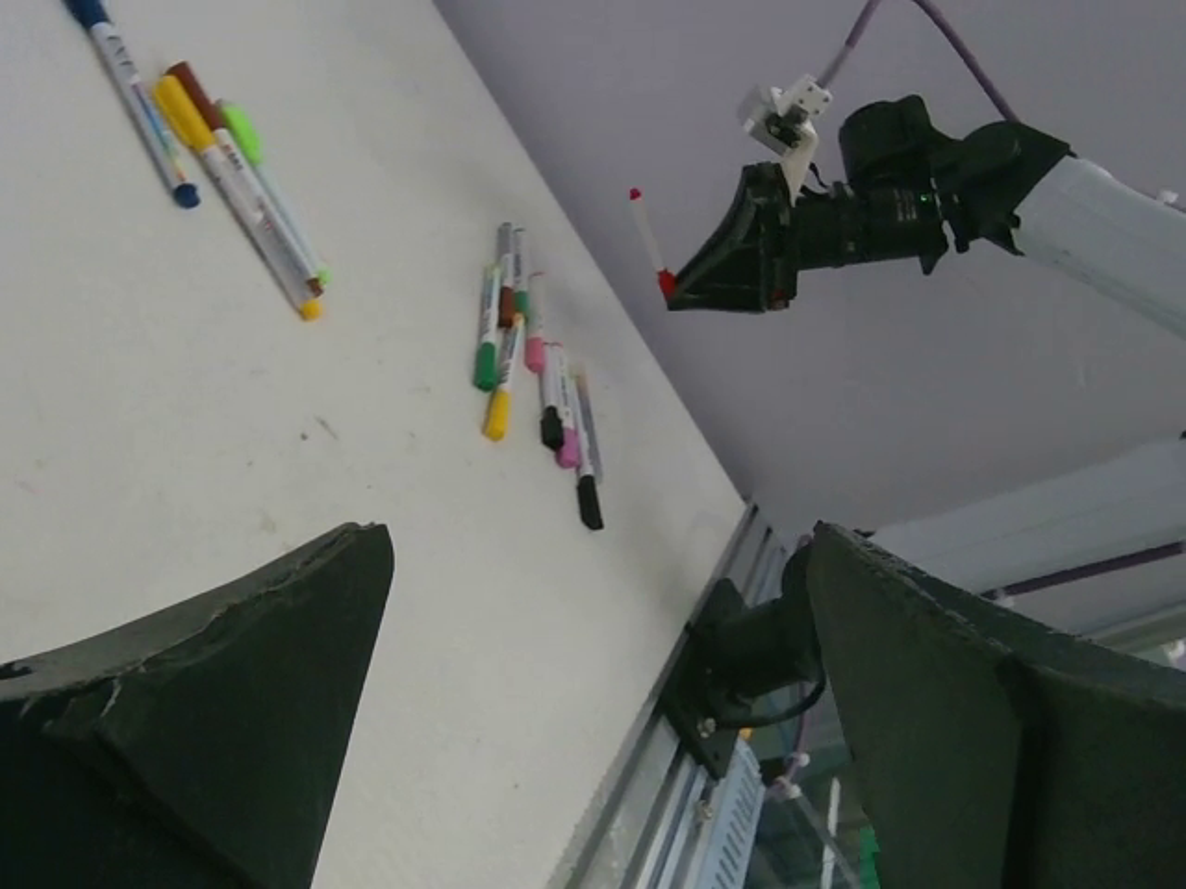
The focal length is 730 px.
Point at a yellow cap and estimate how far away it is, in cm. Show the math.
Position in the image: (178, 110)
Edge pixels: (159, 80), (204, 150)
Span in pixels = √((204 − 159)² + (150 − 80)²) = 83 px
Real span ≈ 4.0 cm
Depth = focal length × real span ÷ span in pixels = 730 × 4.0 ÷ 83 = 35.2 cm
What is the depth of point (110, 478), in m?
0.255
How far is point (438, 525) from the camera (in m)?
0.382
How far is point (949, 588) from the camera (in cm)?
10.5
